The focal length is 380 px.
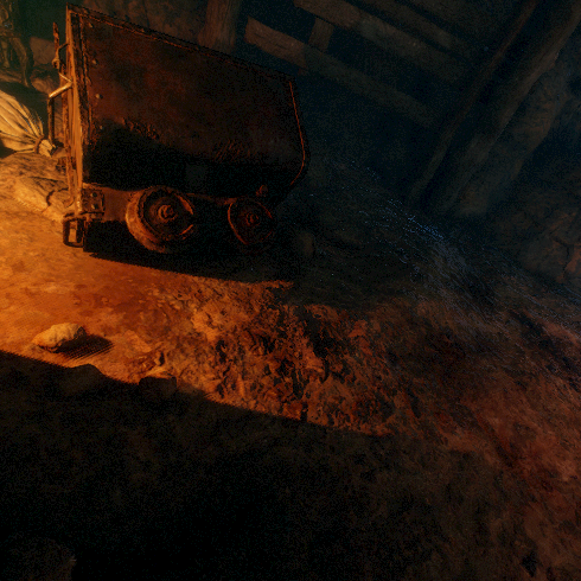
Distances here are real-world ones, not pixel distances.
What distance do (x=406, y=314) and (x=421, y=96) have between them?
14.1 feet

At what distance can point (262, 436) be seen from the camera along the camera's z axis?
2.10 meters

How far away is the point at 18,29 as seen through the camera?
144 inches

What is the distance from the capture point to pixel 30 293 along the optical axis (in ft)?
7.59

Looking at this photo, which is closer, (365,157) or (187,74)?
(187,74)

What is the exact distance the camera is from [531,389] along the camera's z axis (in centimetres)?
327

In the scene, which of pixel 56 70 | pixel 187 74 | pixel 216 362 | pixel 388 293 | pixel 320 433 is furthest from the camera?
pixel 56 70

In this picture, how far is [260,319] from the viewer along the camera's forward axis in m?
2.77

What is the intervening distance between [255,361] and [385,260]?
199 cm

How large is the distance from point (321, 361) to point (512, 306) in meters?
3.05

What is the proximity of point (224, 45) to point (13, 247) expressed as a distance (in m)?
3.45

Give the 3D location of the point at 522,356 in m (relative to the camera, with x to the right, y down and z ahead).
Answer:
(2.31, 0.66, 3.62)

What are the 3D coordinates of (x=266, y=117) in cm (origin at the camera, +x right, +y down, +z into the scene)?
(-16, -121, 279)

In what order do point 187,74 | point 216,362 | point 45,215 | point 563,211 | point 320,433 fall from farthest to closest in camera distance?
point 563,211 > point 45,215 > point 187,74 > point 216,362 > point 320,433

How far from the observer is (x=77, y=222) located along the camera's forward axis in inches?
91.7

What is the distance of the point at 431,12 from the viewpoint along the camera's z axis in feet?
14.3

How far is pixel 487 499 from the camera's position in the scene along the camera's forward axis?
7.34ft

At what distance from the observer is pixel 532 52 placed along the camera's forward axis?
4229 mm

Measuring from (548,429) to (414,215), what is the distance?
3.25 metres

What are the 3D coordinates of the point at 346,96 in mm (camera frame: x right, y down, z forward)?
(869, -2899, 5890)

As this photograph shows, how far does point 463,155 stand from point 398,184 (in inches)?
40.7

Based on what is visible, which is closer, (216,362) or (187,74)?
(216,362)

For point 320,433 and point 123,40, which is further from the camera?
point 123,40
